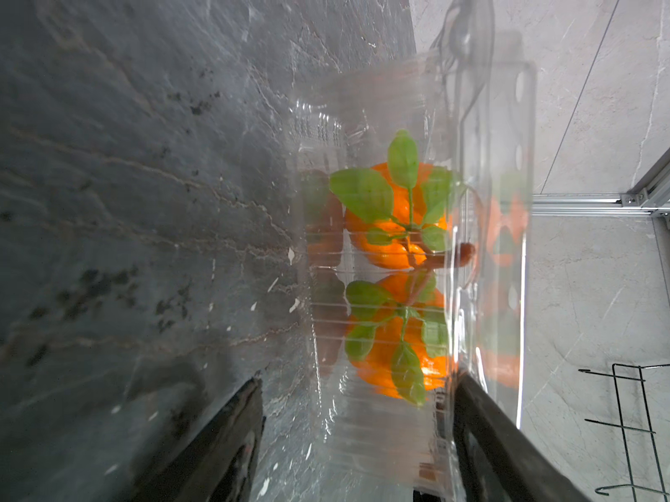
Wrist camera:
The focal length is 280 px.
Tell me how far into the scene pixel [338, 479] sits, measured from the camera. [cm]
Depth: 19.8 centimetres.

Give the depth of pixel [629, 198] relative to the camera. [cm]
Roughly 52.1 centimetres from the viewpoint.

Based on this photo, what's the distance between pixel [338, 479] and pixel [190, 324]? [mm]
Somewhere around 173 millimetres.

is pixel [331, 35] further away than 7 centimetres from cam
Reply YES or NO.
YES

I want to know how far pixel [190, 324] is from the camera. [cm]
Somewhere near 8.9 centimetres.

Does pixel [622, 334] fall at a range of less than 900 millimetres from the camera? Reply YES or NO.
YES

